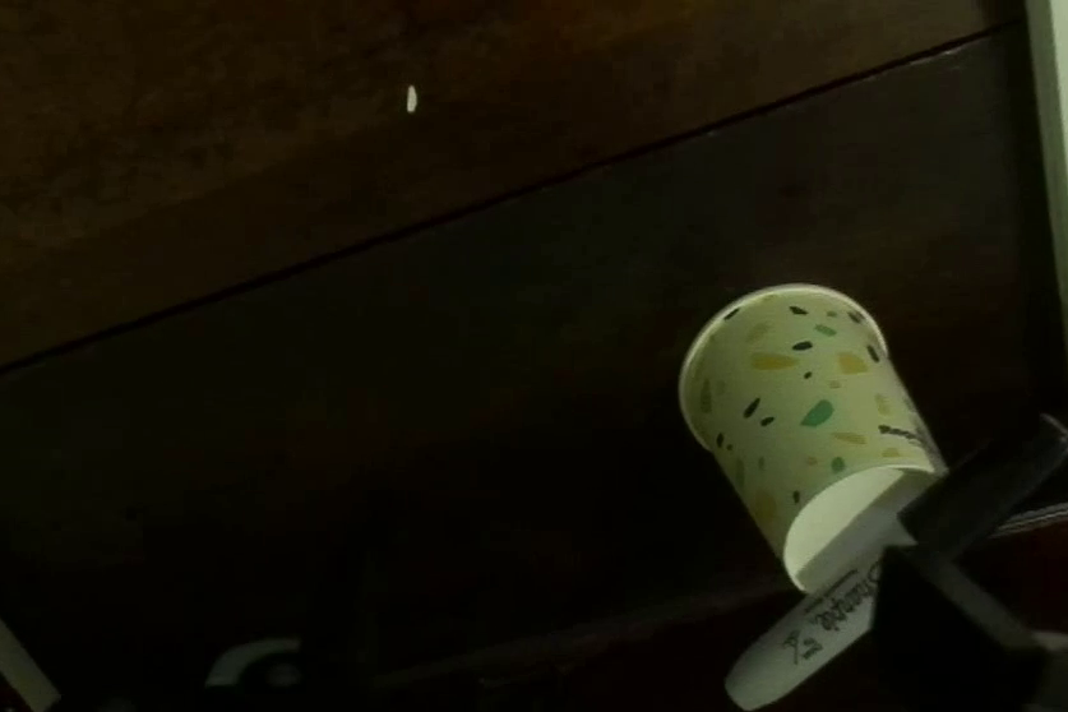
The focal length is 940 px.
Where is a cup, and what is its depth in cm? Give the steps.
Pixel: (798, 406)
Opposite edges: (728, 478), (893, 366)
Apparent size = √((893 − 728)² + (478 − 366)²) = 199 px
True size ≈ 7.2 cm
Distance = focal length × true size ÷ apparent size = 940 × 7.2 ÷ 199 = 34.0 cm
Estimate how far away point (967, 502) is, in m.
0.29
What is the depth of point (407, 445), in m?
0.42
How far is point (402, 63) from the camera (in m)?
0.34
